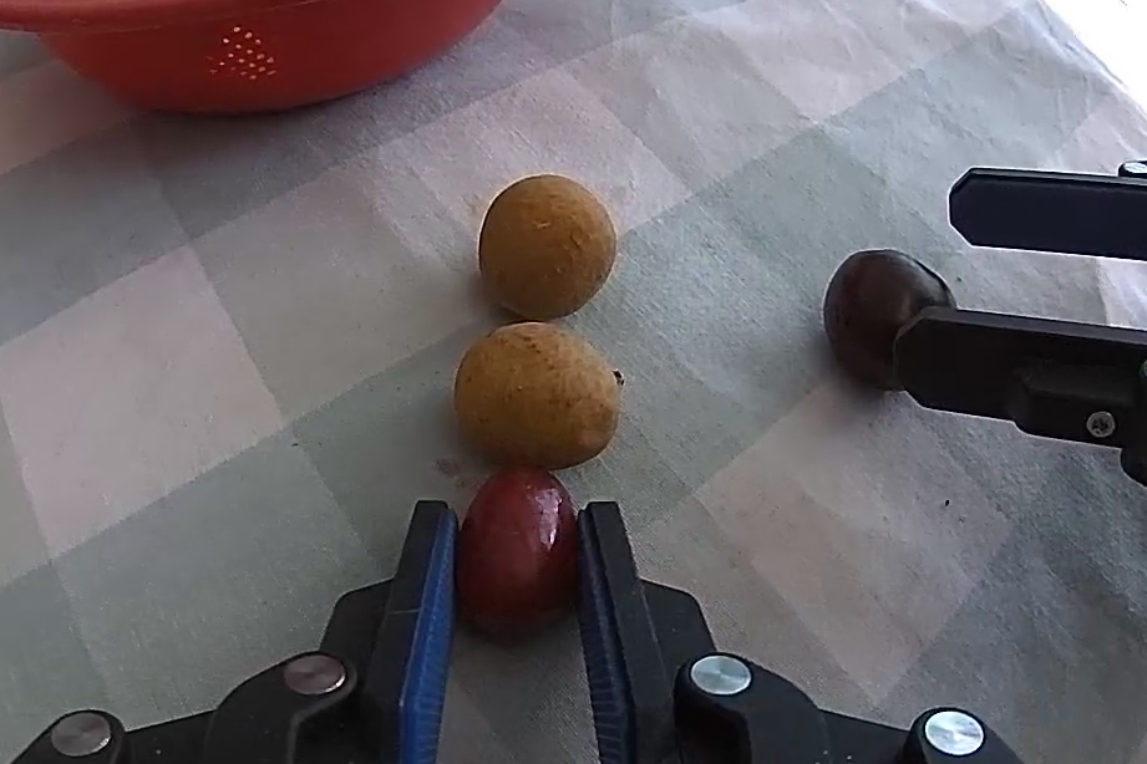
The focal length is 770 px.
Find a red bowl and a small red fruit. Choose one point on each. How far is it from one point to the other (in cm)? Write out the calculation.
Red bowl: pixel (278, 35), depth ≈ 14.7 cm
Small red fruit: pixel (517, 551), depth ≈ 11.5 cm
Difference across the image ≈ 10.8 cm
Depth difference = 14.7 − 11.5 = 3.2 cm
Distance = √(difference across the image² + depth difference²) = √(10.8² + 3.2²) = 11.3 cm
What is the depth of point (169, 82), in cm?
16.0
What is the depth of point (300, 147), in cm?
18.2
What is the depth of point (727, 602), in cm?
12.7
